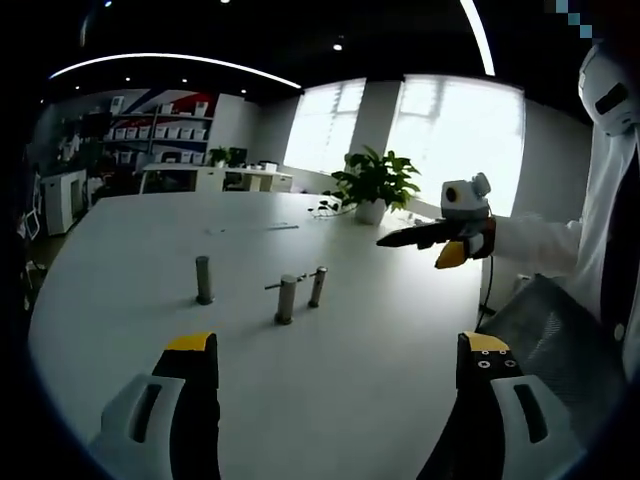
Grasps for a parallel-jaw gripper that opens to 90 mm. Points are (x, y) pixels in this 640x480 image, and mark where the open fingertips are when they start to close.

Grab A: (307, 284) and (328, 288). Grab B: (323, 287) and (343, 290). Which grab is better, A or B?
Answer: A

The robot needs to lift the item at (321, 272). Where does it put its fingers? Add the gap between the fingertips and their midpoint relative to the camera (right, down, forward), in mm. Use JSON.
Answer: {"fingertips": [[299, 284], [335, 288]], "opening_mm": 55, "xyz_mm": [-24, 61, 304]}

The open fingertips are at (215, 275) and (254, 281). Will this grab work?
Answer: No

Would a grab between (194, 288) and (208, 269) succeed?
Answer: Yes

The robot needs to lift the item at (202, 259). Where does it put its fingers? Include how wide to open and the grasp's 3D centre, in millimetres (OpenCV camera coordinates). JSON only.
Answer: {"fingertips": [[189, 279], [219, 277]], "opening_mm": 43, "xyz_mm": [-174, 45, 243]}

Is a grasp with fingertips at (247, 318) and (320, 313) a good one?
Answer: No

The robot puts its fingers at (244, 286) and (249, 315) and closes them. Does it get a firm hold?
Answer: No

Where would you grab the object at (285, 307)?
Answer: [[271, 290], [306, 303]]

